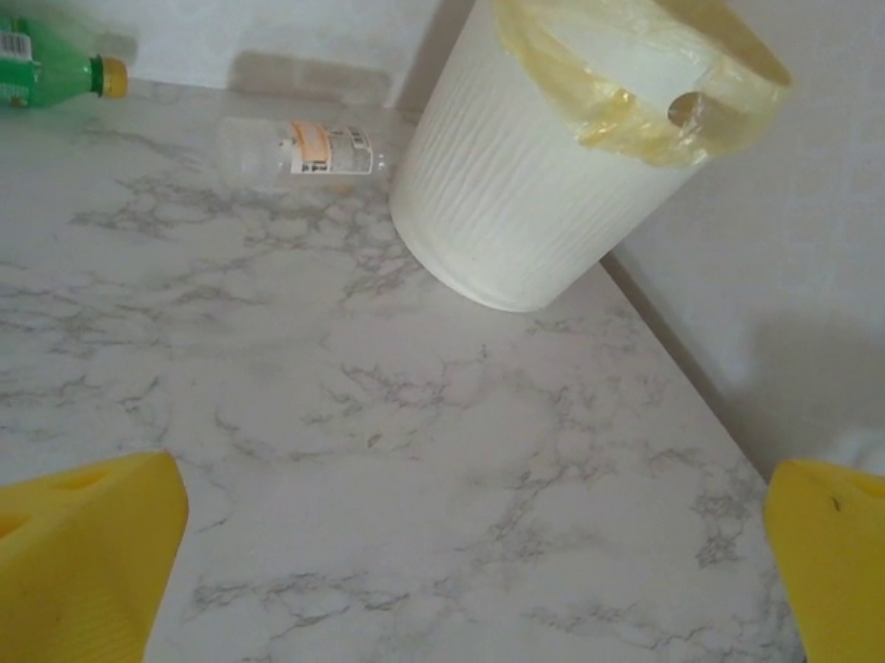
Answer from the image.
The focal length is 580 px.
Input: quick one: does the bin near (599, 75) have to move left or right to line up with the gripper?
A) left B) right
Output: A) left
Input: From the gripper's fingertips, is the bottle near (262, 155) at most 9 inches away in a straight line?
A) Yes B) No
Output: B) No
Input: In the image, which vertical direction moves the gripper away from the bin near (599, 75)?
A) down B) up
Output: A) down
